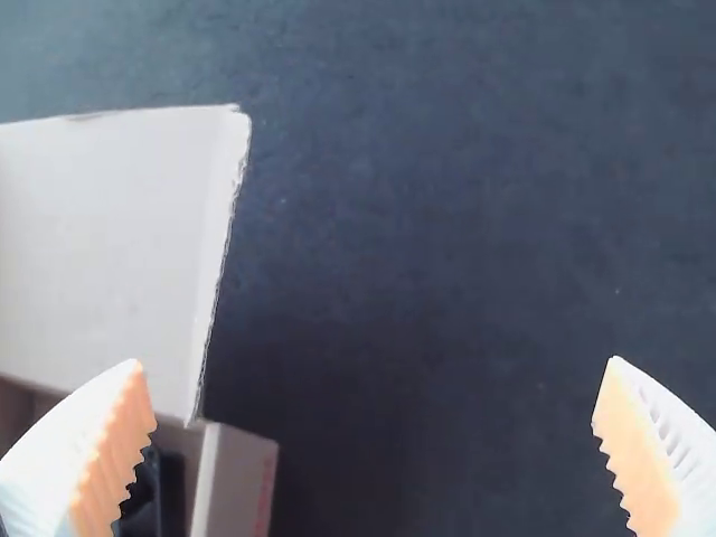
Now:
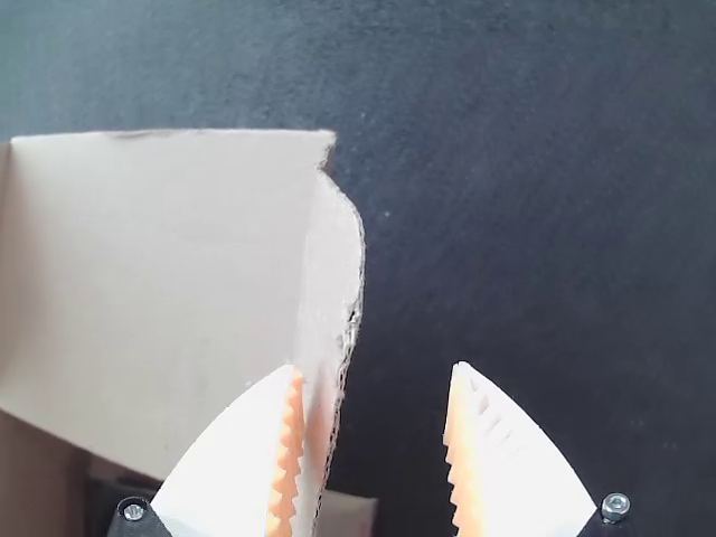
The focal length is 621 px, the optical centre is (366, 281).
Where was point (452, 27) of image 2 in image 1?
[344, 48]
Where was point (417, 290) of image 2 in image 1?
[308, 260]
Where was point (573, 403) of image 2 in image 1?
[445, 349]
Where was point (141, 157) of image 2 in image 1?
[91, 135]
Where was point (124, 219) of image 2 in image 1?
[76, 184]
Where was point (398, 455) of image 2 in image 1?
[295, 399]
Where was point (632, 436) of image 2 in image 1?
[502, 377]
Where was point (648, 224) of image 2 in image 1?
[509, 200]
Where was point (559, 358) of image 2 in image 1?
[431, 311]
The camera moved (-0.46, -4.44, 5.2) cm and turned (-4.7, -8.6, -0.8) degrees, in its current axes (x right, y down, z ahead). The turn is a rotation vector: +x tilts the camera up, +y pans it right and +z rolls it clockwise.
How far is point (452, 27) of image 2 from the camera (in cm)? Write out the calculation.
Same point in image 1: (344, 48)
Lens distortion: too large to triangulate
Depth ≈ 33.3 cm
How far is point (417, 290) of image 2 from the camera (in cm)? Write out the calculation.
Same point in image 1: (308, 260)
Lens distortion: small
With the camera's turn undone = (308, 260) rotated by (4.7, 8.6, 0.8) degrees = (402, 209)
Parallax in y = 209 − 290 = -81 px
Pixels from centre = 209 − 281 = -72 px
Depth = (focal length × move down − pixels from centre × move ahead) / parallax = (621 × (-4.44) − (-72) × 5.2) / (-81) = (-2757.24 − (-374.4)) / (-81) = -2382.84 / (-81) = 29.4 cm
